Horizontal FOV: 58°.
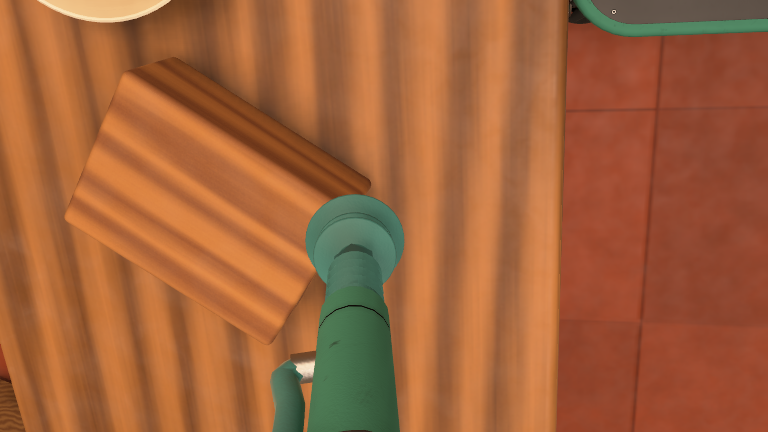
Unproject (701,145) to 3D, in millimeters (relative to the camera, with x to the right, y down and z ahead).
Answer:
(661, -147, 1445)

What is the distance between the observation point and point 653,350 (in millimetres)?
1628

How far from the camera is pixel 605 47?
1414 millimetres

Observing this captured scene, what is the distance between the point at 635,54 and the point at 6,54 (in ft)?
3.792

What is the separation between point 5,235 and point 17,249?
0.019 metres

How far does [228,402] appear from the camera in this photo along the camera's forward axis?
77.4cm

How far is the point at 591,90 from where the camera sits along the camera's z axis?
4.754 feet

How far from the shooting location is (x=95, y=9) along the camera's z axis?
1.949 feet

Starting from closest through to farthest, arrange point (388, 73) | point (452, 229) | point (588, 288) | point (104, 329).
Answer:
point (388, 73), point (452, 229), point (104, 329), point (588, 288)

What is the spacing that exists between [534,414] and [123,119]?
0.481m

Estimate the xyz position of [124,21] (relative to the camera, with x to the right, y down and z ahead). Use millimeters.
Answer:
(-239, -179, 640)

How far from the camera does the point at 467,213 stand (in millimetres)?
641

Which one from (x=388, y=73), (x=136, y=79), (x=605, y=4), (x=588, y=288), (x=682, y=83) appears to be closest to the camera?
(x=136, y=79)

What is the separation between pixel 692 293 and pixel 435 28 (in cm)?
121.7

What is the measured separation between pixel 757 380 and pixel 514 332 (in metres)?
1.215

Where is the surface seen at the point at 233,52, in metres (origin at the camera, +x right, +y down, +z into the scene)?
(-0.137, -0.149, 0.630)

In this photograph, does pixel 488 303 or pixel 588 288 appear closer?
pixel 488 303

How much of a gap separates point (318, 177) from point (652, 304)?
1227mm

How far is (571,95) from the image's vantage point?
1.460 metres

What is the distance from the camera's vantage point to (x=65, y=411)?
82.7 cm

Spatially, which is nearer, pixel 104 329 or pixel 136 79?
pixel 136 79

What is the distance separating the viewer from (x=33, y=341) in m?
0.798

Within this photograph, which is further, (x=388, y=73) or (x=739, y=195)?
(x=739, y=195)
